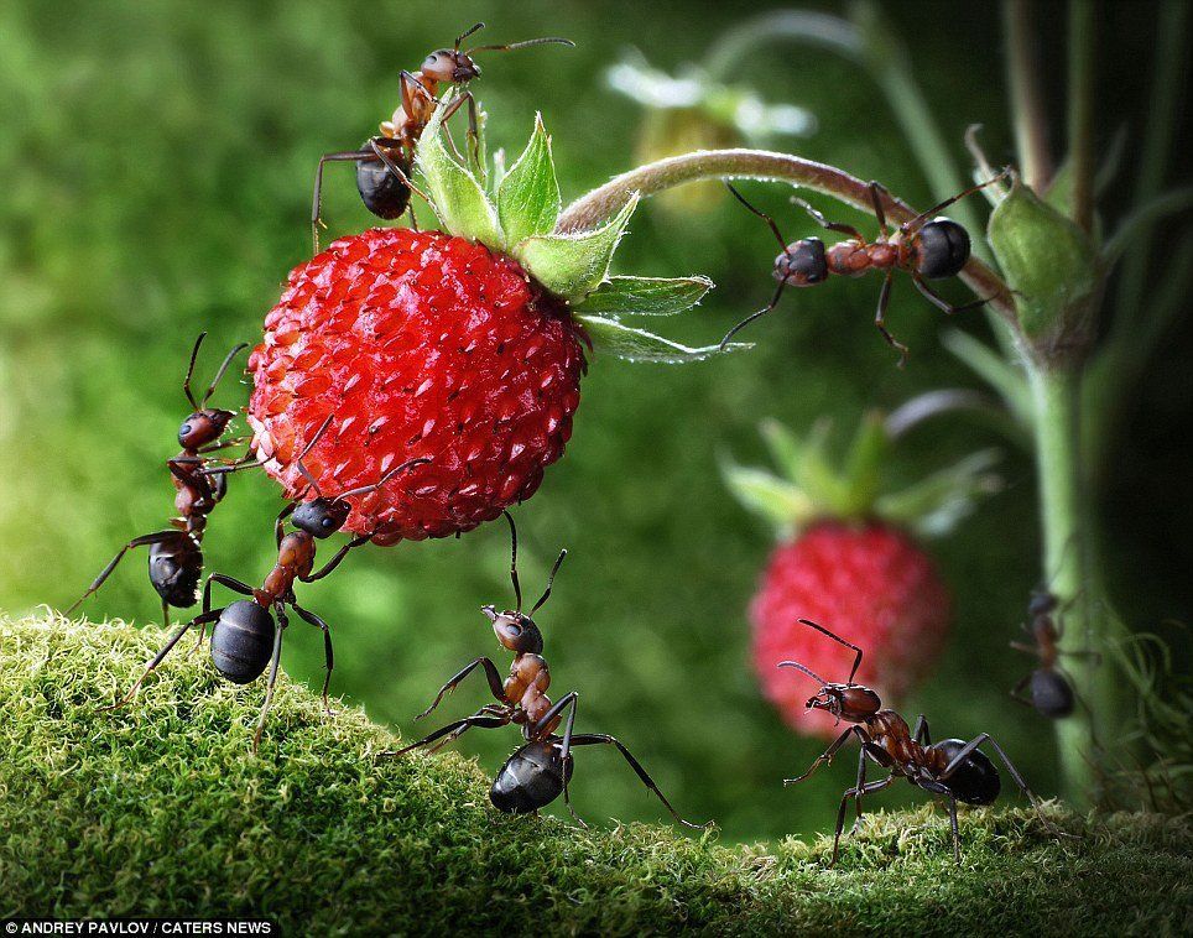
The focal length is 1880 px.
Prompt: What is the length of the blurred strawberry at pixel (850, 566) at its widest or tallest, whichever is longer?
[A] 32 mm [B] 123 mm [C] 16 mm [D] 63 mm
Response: [C] 16 mm

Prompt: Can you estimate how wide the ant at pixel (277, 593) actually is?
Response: 6 mm

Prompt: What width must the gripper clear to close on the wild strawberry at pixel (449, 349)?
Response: 10 mm

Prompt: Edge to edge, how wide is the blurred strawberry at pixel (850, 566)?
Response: 9 mm

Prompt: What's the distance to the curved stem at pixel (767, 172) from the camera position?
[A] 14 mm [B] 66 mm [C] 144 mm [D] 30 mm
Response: [B] 66 mm

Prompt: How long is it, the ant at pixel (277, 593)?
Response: 13 mm

